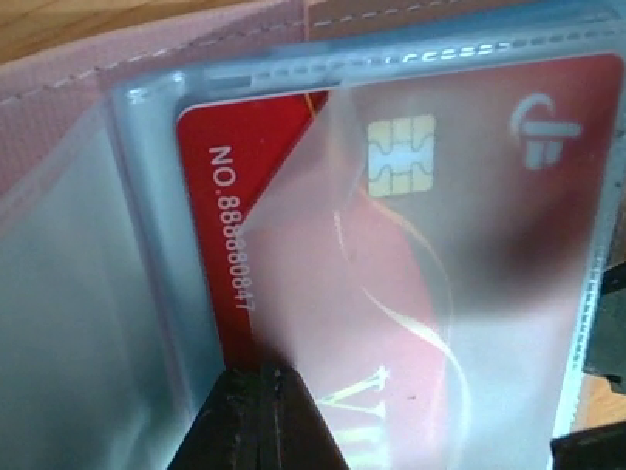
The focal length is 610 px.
From the lens, the surface at (598, 82) is about 7.7 centimetres away.
The camera sees the surface at (173, 348) at a depth of 8.9 centimetres.
The estimated depth of the surface at (615, 186) from the camera is 8.6 centimetres.
From the viewpoint of this photo, the surface at (462, 84) is 7.4 centimetres away.
The depth of the surface at (142, 177) is 7.3 centimetres.
